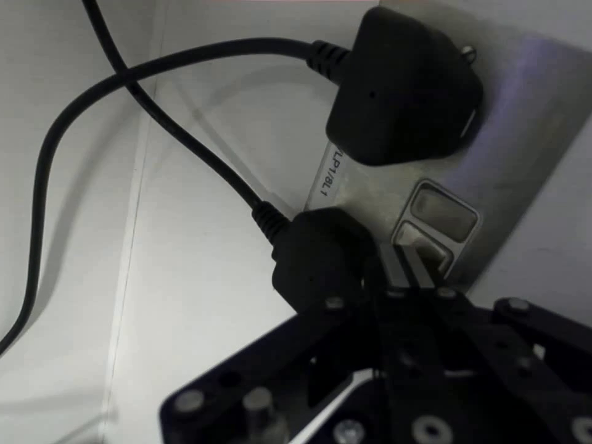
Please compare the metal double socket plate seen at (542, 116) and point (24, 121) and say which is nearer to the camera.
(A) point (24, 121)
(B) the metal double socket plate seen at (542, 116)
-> B
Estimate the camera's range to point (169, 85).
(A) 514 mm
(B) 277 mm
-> B
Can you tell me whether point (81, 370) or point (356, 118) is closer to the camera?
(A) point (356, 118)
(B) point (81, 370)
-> A
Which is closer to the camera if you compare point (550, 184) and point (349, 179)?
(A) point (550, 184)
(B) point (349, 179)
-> A
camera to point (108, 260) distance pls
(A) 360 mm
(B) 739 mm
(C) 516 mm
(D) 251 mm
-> A
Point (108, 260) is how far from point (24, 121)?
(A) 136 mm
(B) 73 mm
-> A
